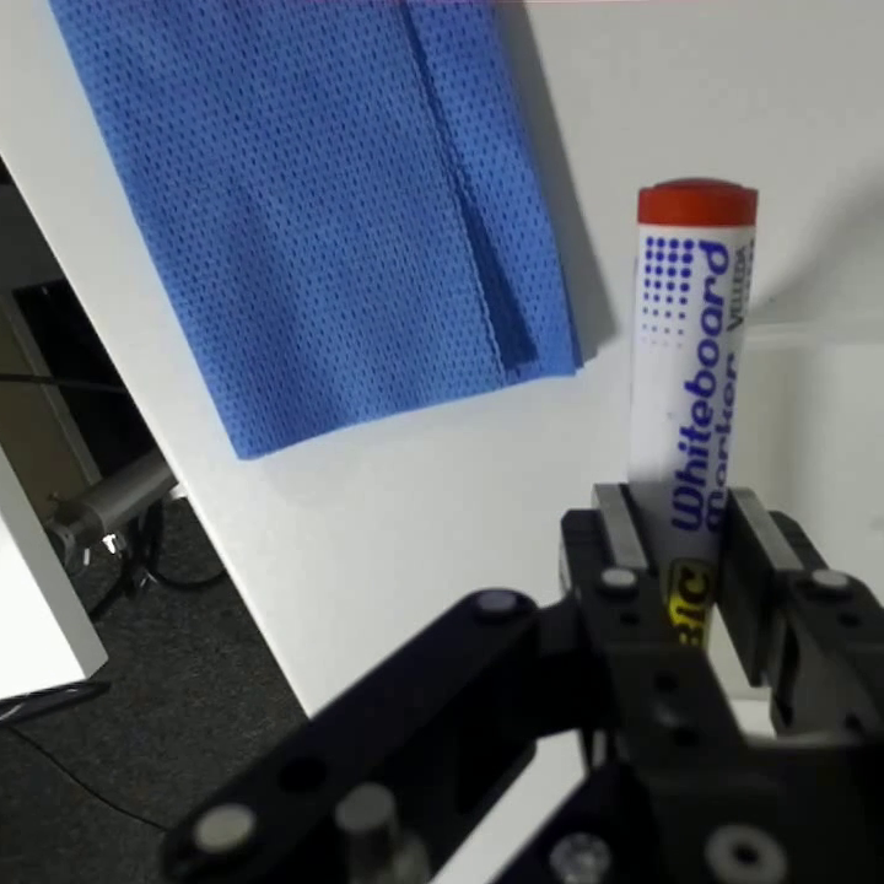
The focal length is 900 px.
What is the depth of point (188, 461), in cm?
33.2
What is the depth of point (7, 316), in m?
0.797
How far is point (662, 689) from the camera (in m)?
0.098
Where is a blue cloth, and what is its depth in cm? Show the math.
Location: (311, 120)
Opposite edges: (141, 232), (523, 130)
Span in the image = √((523 − 141)² + (232 − 130)²) = 395 px
Physical span ≈ 12.9 cm
Depth = focal length × physical span / span in the image = 900 × 12.9 / 395 = 29.4 cm
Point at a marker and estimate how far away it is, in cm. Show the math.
Location: (694, 210)
Opposite edges: (631, 407), (733, 414)
Span in the image = √((733 − 631)² + (414 − 407)²) = 102 px
Physical span ≈ 1.7 cm
Depth = focal length × physical span / span in the image = 900 × 1.7 / 102 = 15.0 cm
